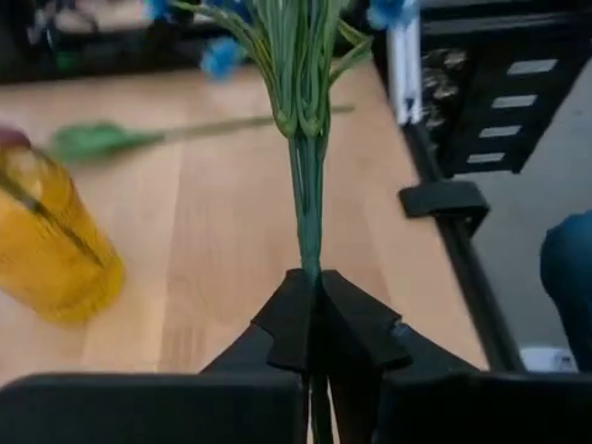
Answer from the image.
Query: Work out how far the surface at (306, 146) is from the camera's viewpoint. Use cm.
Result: Roughly 10.4 centimetres.
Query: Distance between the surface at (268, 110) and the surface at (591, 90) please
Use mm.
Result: Straight line: 1888 millimetres.
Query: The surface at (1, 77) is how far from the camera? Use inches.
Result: 15.6 inches, roughly.
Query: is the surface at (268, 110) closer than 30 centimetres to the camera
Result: no
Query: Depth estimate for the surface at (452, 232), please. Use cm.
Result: About 28.0 centimetres from the camera.
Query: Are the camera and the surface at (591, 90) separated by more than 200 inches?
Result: no
